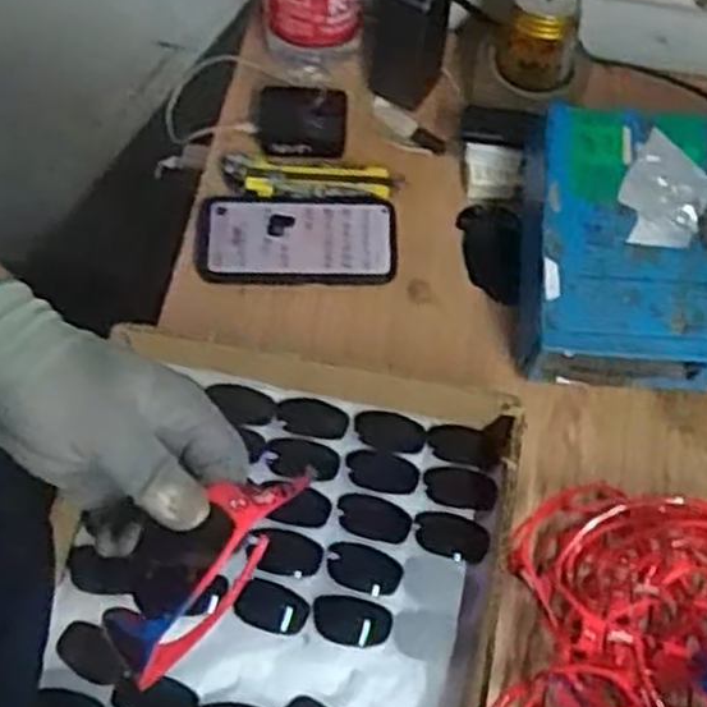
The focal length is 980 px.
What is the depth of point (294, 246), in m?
0.82
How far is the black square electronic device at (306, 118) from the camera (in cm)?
87.8
